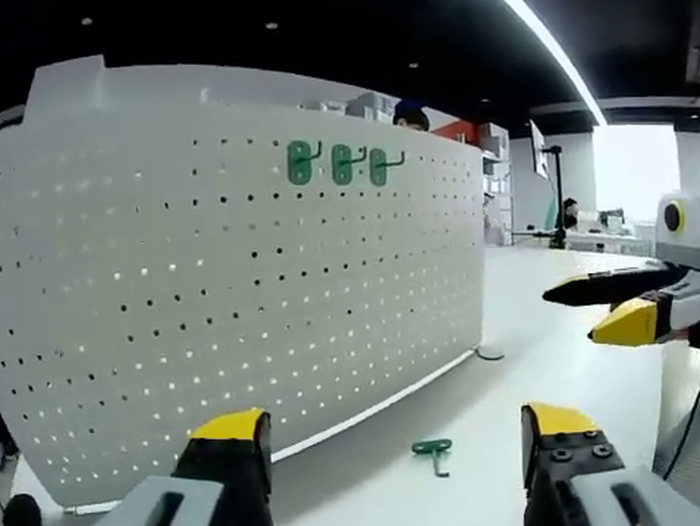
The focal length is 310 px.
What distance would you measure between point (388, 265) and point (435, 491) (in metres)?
0.264

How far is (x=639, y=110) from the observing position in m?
2.824

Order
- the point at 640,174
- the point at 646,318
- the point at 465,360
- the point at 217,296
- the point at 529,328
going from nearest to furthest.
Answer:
the point at 646,318 < the point at 217,296 < the point at 465,360 < the point at 529,328 < the point at 640,174

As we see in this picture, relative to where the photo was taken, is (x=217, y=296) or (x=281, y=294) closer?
(x=217, y=296)

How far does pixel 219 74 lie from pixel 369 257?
294.5cm

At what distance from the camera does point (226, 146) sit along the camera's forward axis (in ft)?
0.815

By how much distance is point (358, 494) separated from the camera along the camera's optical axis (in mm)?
243

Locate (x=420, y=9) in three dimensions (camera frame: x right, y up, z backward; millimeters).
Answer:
(508, 2184, -1960)

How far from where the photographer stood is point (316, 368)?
0.328 meters

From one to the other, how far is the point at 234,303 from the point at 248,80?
3017mm

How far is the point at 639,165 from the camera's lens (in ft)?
10.449

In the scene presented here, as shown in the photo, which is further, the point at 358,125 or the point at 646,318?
the point at 358,125

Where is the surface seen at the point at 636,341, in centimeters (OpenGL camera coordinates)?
(17.2, -4.9, -12.4)

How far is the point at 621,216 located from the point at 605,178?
63.26 inches

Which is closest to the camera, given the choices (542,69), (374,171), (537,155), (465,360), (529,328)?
(374,171)

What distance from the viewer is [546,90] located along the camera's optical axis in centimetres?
322.5

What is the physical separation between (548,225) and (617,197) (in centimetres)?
344.9

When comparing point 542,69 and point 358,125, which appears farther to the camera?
point 542,69

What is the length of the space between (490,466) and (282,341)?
0.839 feet

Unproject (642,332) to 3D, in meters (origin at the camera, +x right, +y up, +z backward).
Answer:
(0.175, -0.043, -0.122)

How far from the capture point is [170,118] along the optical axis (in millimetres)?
214

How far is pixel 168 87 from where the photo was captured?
207.9 centimetres

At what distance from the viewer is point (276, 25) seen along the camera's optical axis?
79.59 inches
